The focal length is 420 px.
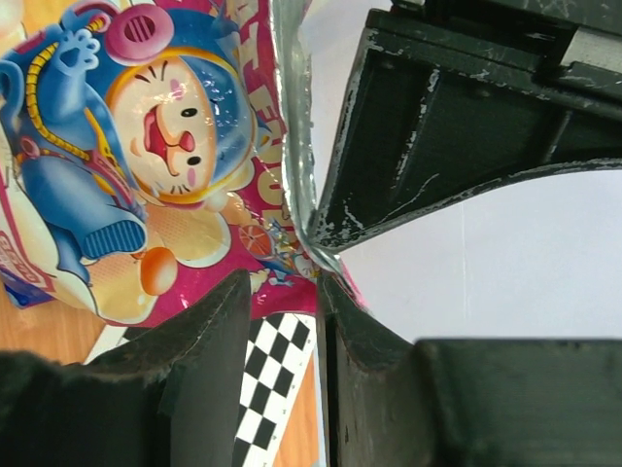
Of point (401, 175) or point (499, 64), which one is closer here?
point (499, 64)

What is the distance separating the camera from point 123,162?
0.672 feet

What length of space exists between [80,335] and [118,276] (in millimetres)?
182

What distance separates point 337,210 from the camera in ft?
0.485

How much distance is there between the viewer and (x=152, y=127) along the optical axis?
0.660ft

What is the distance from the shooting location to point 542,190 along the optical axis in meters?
0.511

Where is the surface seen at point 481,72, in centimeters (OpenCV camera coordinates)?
(4.5, -4.3, 11.1)

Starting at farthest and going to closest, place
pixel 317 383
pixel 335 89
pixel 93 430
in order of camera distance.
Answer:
pixel 317 383, pixel 335 89, pixel 93 430

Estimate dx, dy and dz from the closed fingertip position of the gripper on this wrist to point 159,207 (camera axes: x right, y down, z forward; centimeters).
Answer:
(-6.7, -3.0, 6.2)

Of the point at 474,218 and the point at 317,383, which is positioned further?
the point at 317,383

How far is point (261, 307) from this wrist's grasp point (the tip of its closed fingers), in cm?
6.0

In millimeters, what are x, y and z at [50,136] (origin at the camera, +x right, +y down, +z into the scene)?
(-138, -51, 214)

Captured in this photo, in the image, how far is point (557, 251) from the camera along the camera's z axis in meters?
0.508

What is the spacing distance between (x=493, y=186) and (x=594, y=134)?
0.028 meters

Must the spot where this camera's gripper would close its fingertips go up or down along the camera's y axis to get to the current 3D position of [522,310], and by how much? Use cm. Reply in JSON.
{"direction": "down", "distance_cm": 8.1}

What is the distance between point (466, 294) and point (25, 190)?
513 millimetres

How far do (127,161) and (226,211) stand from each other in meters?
0.058

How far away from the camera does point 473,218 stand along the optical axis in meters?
0.554

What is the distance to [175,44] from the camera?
206mm

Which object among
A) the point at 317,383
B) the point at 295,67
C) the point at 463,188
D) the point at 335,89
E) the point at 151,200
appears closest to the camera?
the point at 463,188

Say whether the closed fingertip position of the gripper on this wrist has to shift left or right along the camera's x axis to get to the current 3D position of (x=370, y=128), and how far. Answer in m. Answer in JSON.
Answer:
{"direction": "right", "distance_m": 0.029}

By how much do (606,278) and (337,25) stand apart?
494mm

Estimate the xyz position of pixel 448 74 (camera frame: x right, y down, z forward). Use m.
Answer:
(0.038, -0.044, 0.117)

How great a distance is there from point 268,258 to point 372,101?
9.5 cm

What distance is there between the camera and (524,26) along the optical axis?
0.343 feet

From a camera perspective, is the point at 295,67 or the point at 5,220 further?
the point at 5,220

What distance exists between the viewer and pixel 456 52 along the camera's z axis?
112 millimetres
